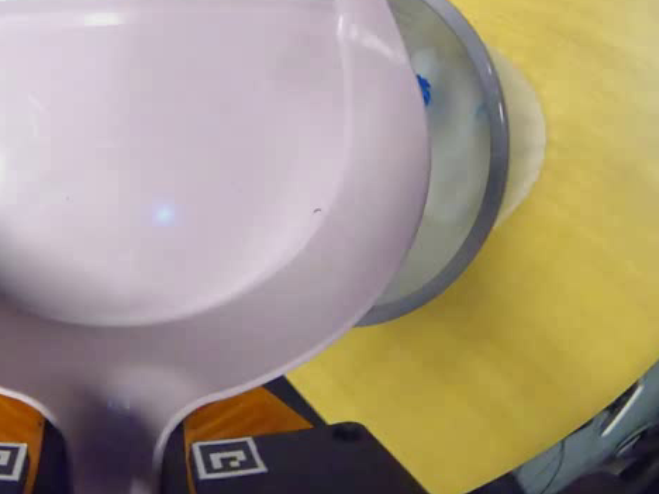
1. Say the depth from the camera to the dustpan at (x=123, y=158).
0.118 meters
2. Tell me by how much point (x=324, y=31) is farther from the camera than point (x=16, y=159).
0.033 meters
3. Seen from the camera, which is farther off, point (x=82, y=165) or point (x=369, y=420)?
point (x=369, y=420)
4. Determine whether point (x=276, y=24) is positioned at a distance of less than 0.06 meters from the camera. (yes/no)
no
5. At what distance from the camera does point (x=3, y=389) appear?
0.083 meters
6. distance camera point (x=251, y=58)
0.129 meters
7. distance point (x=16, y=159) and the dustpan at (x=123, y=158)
0.033 meters
